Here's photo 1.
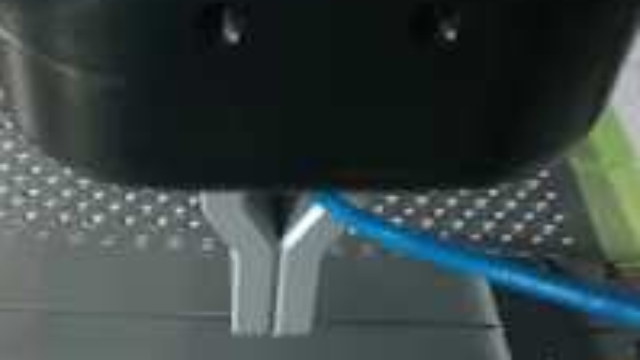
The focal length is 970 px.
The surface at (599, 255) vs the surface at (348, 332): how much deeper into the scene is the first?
3.3 inches.

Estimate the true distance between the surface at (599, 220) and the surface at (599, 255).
1.3 inches.

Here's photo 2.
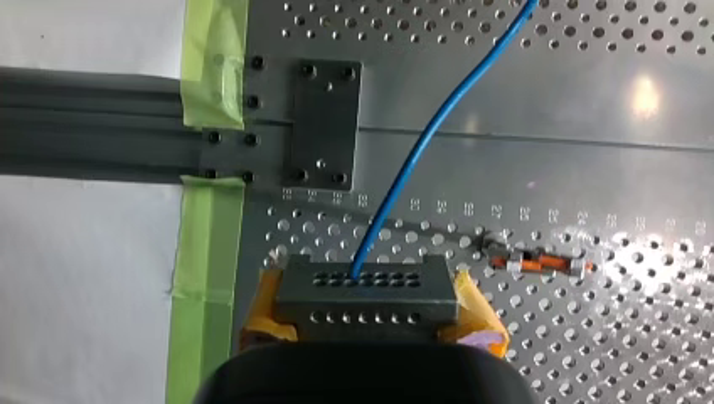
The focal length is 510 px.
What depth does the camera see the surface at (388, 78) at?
15.2 inches.

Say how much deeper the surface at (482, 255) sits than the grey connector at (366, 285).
10.1 inches.

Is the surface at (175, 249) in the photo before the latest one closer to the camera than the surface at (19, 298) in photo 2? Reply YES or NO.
NO.

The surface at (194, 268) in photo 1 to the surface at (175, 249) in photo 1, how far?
0.7 inches.

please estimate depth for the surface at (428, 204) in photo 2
15.0 inches.

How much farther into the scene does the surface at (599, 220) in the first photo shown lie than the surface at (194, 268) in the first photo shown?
3.9 inches.

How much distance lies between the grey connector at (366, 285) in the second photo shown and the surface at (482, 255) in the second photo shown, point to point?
10.7 inches.

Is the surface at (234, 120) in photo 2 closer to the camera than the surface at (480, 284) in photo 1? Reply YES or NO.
YES.

